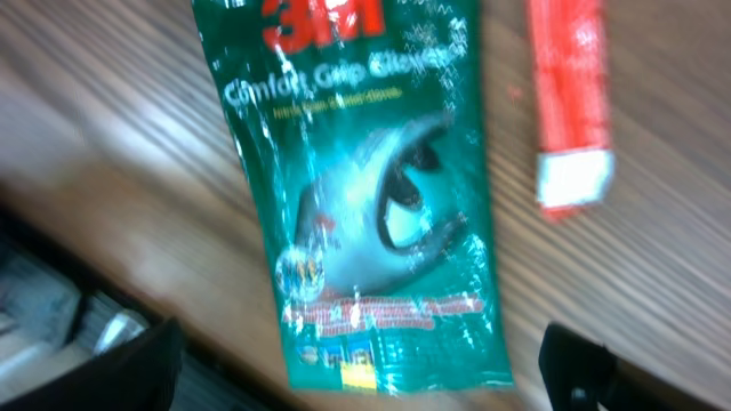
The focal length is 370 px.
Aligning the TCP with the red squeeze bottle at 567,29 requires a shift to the right.
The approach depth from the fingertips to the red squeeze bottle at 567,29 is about 10.7 cm.
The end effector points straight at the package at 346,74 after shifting 0.8 cm left and 5.4 cm up.
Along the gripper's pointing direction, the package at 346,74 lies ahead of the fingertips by 11.5 cm.
